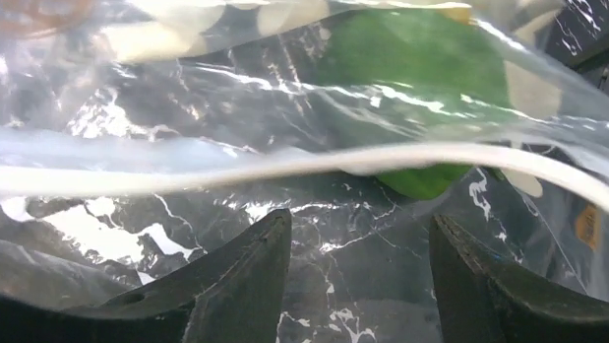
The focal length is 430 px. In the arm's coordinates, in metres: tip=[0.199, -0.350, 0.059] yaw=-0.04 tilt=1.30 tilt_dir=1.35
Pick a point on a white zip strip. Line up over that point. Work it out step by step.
White zip strip: at (251, 168)
Going straight down, the gripper lands at: (301, 244)
Offset right in the picture ≈ -0.027 m
Offset up in the picture ≈ 0.029 m
Picture right, in the arm's axes = (cos(yaw), sin(yaw)) = (cos(-0.04), sin(-0.04)) = (0.999, -0.040)
Picture up, in the arm's axes = (-sin(yaw), cos(yaw)) = (0.040, 0.999)
Move = offset right × picture right + offset up × picture up = -0.027 × (0.999, -0.040) + 0.029 × (0.040, 0.999) = (-0.026, 0.030) m
New position = tip + move = (0.199, -0.350) + (-0.026, 0.030) = (0.173, -0.320) m
Distance to move = √((-0.026)² + 0.030²) = 0.040 m
Lined up before the move (within 0.02 m)? 0.040 ≥ 0.02, so no
